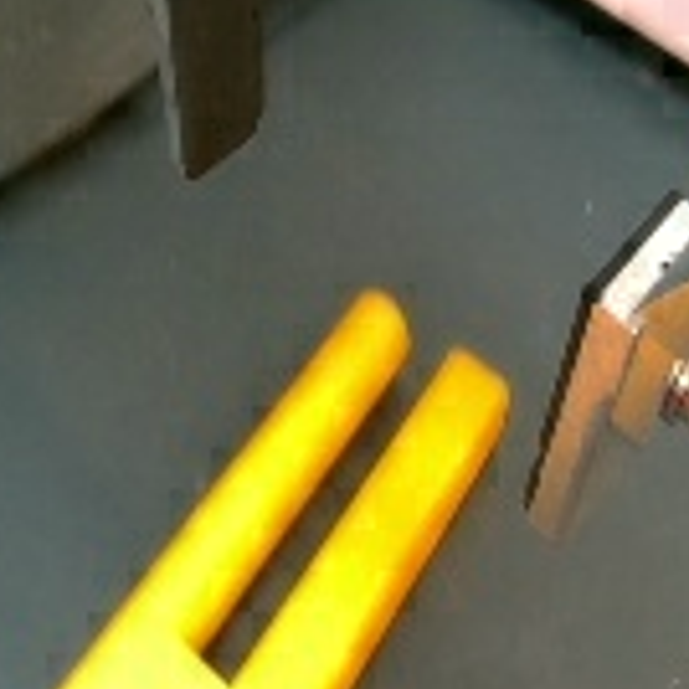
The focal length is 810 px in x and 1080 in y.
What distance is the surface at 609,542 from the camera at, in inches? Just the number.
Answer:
6.7
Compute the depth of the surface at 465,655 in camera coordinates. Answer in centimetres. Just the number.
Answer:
15.6
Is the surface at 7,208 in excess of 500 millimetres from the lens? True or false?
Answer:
False
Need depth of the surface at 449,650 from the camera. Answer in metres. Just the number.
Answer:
0.156
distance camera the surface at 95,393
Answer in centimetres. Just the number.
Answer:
18.5
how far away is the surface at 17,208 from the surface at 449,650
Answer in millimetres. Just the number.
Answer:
143
